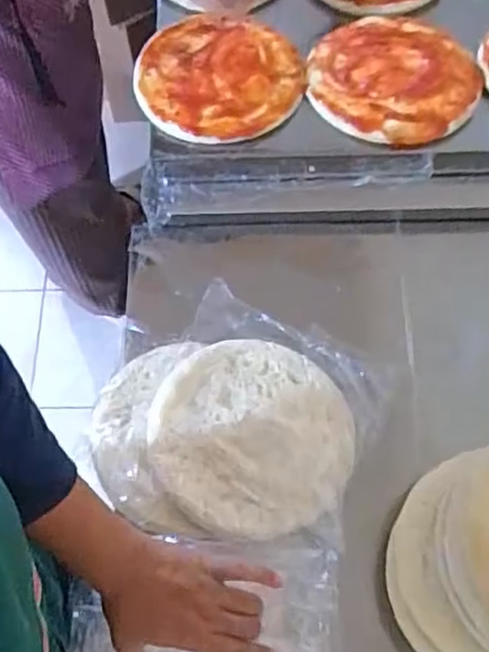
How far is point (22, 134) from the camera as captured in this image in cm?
95.8

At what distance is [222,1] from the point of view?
781 millimetres

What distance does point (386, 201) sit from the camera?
0.786 m

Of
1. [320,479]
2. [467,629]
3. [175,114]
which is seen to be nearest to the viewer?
[467,629]

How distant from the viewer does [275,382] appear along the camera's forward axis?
687 mm

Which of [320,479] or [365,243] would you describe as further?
[365,243]

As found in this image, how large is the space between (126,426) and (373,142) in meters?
0.420

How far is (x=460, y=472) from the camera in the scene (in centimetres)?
58.8

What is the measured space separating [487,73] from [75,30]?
60.1 centimetres

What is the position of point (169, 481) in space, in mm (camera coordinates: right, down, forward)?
(-75, 155, 632)

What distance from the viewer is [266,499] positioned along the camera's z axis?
63.8 centimetres

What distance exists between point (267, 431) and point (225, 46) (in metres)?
0.492

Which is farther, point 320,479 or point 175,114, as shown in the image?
point 175,114

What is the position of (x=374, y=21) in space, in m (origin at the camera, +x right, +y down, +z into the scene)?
(0.161, -0.380, 0.851)

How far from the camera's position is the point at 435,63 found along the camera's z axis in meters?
0.808

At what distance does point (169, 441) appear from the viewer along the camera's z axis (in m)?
0.645

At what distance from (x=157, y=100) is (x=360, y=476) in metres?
0.501

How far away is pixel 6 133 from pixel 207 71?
13.00 inches

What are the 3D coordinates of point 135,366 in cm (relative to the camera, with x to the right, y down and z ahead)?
(-11.9, 4.6, 69.6)

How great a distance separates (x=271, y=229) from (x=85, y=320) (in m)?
0.881

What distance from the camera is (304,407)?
2.218 ft

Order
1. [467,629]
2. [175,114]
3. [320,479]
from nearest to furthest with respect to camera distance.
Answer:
1. [467,629]
2. [320,479]
3. [175,114]

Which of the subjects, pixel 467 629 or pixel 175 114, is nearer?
pixel 467 629
